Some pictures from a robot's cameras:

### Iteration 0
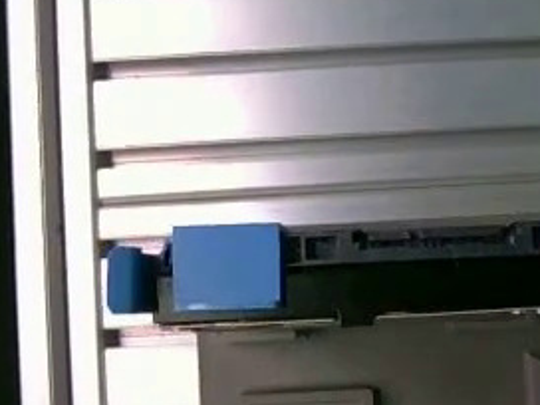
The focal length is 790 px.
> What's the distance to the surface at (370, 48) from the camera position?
14.0 inches.

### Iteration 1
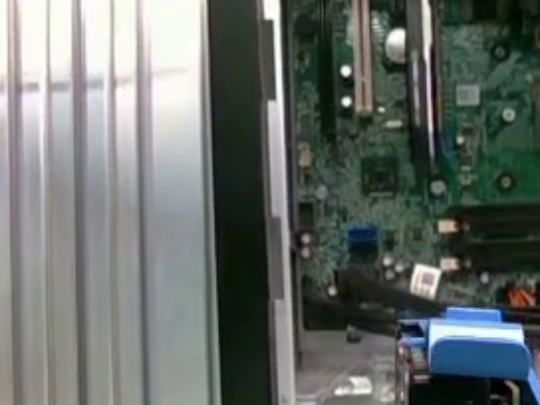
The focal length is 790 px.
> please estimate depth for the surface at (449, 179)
17.2 inches.
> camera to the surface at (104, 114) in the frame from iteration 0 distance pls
14.6 inches.
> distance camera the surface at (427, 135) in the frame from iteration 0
13.7 inches.
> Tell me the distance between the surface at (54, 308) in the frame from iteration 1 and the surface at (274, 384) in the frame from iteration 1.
9.5 inches.
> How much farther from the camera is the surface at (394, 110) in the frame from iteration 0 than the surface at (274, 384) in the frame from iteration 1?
2.3 inches.
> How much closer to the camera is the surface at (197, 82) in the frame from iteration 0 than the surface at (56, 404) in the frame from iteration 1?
4.9 inches.
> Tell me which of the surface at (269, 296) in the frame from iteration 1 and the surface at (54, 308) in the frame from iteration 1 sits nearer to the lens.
The surface at (269, 296) in the frame from iteration 1.
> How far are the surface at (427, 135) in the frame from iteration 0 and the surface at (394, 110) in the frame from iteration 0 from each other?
0.7 inches.
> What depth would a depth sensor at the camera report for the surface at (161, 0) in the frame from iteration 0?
14.7 inches.
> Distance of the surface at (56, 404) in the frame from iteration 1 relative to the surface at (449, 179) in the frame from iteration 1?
10.6 inches.
